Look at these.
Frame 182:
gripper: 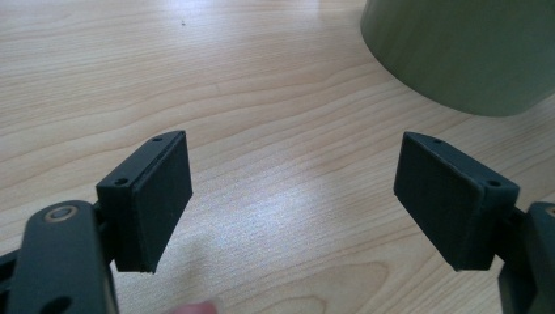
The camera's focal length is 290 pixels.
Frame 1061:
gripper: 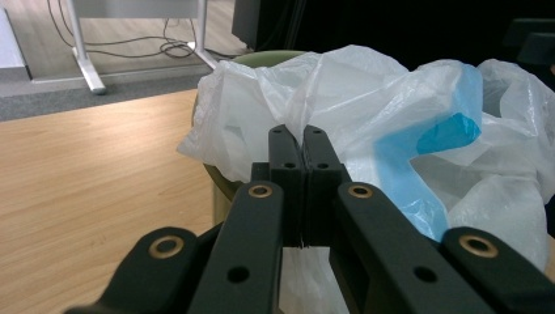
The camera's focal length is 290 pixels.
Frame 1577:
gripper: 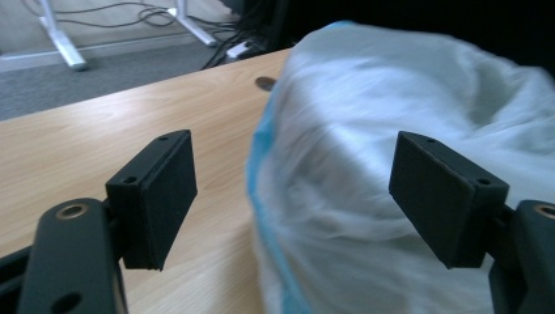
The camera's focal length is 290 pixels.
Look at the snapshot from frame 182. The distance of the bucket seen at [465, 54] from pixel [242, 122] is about 0.147 metres.
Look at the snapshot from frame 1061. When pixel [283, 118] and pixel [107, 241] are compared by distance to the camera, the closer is pixel [283, 118].
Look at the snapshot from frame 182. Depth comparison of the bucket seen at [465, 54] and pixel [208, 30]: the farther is pixel [208, 30].
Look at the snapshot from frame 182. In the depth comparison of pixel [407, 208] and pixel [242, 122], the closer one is pixel [407, 208].
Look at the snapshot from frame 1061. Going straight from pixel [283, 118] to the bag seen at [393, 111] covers 0.059 metres.
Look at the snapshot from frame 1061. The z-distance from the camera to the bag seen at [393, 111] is 0.148 metres.
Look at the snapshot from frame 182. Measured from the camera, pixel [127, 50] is 0.191 metres away.
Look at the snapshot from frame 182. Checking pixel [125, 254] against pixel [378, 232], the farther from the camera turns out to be pixel [378, 232].
